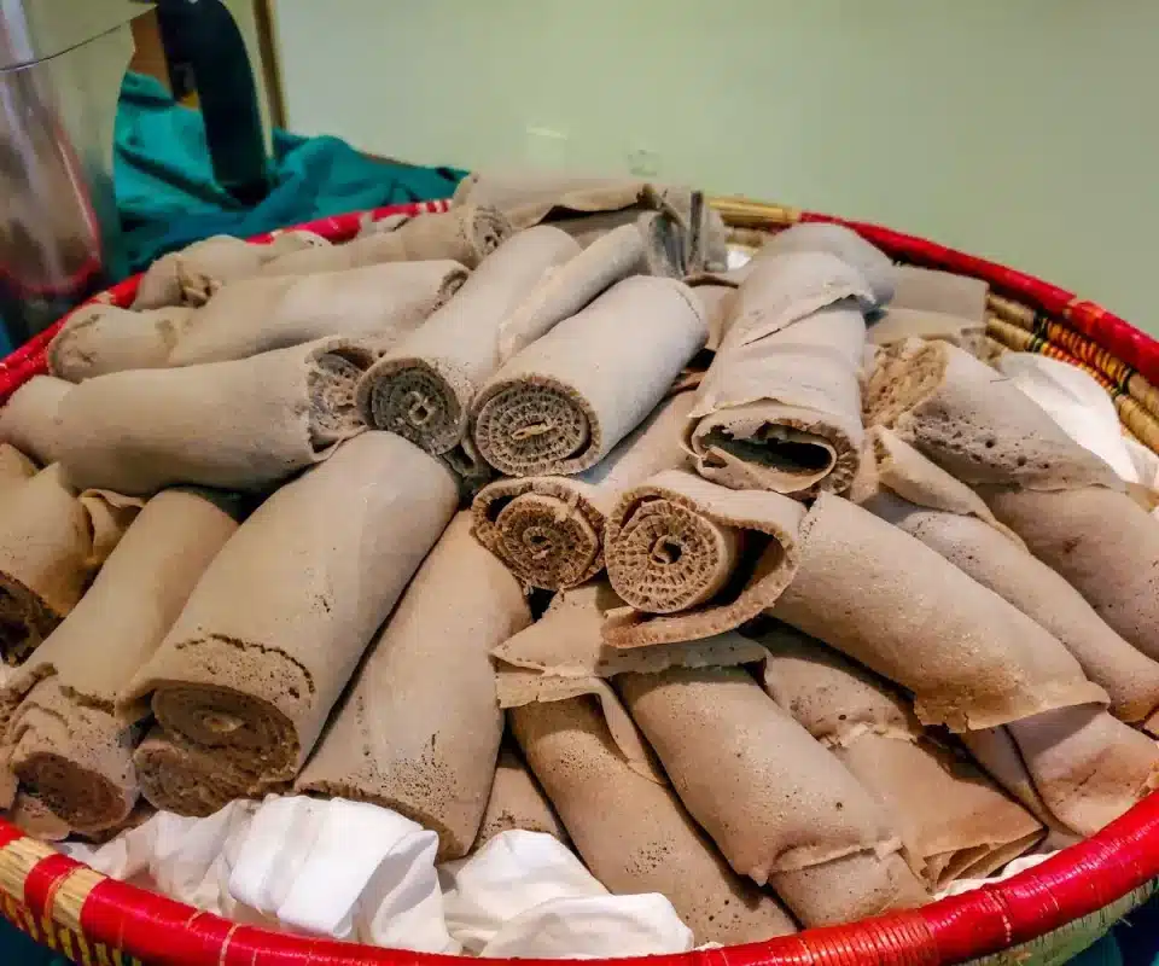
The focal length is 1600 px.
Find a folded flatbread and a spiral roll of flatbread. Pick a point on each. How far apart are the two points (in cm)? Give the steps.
Folded flatbread: pixel (427, 697), depth ≈ 58.6 cm
Spiral roll of flatbread: pixel (296, 604), depth ≈ 57.3 cm
Difference in the image plane ≈ 5.8 cm
Depth difference = 58.6 - 57.3 = 1.3 cm
Total distance = √(difference in the image plane² + depth difference²) = √(5.8² + 1.3²) = 5.9 cm
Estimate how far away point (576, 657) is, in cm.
59.4
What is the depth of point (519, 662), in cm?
60.0
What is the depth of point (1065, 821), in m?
0.590
